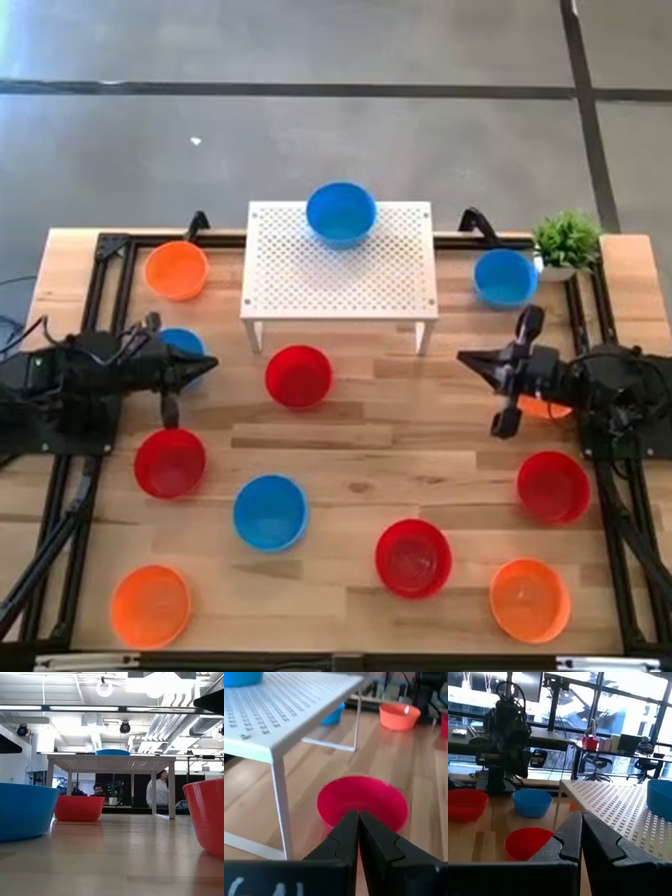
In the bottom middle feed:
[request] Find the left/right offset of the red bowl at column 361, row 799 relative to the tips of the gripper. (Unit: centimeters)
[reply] right by 2 cm
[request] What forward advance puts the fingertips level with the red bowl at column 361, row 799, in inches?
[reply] roughly 8 in
